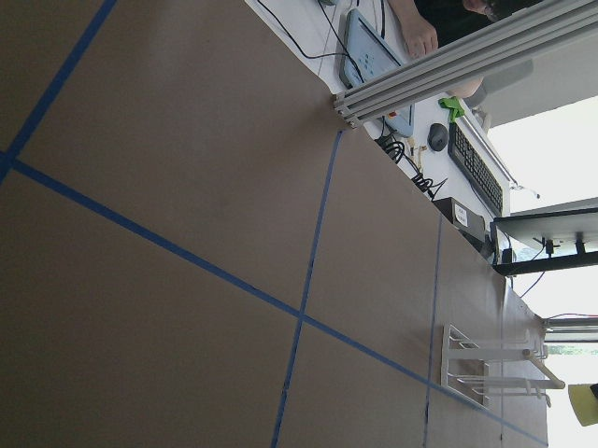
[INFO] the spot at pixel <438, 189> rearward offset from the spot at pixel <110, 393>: 82.3 centimeters.
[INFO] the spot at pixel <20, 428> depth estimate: 35.2 centimeters.
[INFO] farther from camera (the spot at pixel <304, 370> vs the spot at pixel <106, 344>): The spot at pixel <304, 370>.
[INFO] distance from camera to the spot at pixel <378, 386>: 73.2 centimeters.
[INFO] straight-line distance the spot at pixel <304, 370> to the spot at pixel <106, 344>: 28.4 centimeters.
